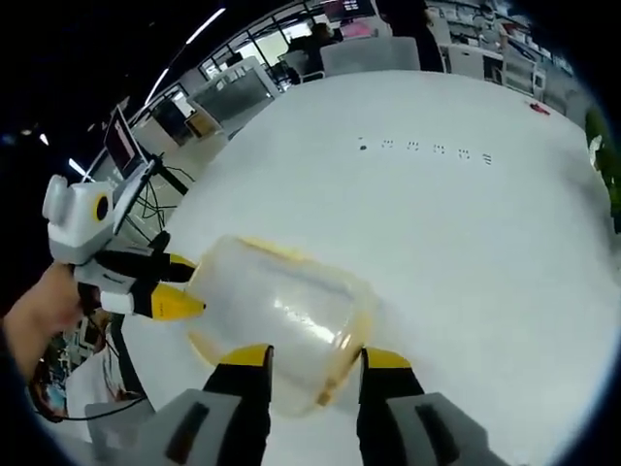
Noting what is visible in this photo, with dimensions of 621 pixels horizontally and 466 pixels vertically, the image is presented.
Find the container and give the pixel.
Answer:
[282,311]

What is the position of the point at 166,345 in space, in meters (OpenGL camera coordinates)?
(-0.259, -0.174, -0.267)

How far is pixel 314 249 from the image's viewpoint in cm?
24.1

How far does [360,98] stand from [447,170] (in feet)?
1.10

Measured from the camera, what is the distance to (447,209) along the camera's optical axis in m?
0.20

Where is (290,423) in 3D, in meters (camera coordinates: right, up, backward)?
(-0.021, -0.179, -0.151)

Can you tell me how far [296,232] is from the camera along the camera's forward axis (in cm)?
26.5

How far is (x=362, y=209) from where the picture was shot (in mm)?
241

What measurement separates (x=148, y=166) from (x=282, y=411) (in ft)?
2.14

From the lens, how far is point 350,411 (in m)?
0.14

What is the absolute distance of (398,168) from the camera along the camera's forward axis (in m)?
0.25

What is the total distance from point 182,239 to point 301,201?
29.5cm

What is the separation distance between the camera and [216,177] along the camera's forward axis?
0.47m

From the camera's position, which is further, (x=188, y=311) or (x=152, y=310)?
(x=188, y=311)

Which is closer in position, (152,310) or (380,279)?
(152,310)

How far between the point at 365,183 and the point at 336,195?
4.4 cm

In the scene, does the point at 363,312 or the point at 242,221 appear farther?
the point at 242,221

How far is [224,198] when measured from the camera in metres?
0.39
